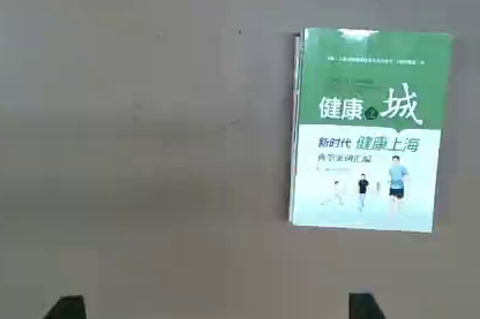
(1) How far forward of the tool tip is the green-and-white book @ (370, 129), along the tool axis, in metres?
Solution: 0.386 metres
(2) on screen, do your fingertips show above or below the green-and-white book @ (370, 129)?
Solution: below
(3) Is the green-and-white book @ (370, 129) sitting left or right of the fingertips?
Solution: right
